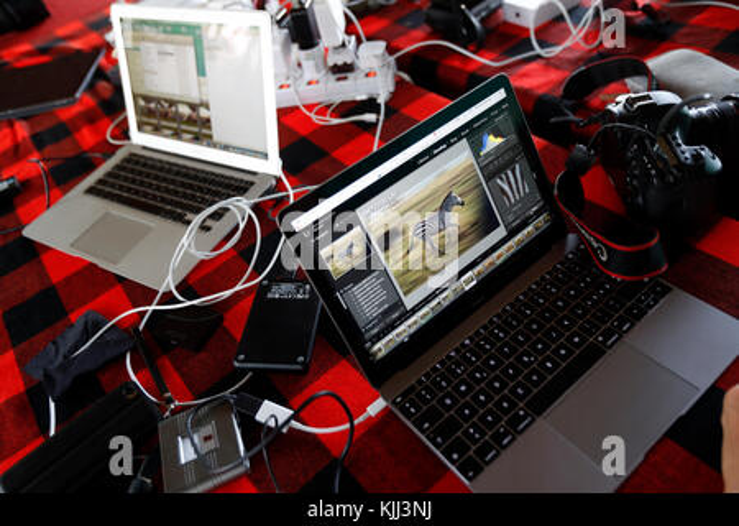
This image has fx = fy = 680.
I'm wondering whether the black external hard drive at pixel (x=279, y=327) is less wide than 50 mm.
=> No
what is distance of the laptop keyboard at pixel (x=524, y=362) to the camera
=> 589 mm
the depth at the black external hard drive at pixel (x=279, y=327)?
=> 662 mm
